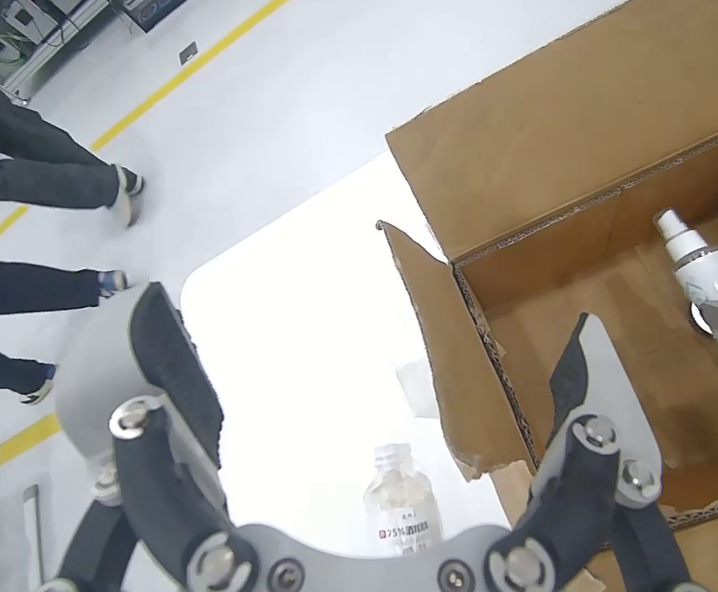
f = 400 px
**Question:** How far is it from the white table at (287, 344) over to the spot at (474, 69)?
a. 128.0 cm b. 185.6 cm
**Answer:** a

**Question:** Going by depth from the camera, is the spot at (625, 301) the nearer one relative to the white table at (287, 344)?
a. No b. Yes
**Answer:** b

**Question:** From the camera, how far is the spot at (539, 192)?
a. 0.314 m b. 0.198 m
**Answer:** a

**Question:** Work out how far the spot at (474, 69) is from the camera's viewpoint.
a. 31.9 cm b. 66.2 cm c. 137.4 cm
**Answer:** c

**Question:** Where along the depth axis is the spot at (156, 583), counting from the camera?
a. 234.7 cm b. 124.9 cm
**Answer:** b

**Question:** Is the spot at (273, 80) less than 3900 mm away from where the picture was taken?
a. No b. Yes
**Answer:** b

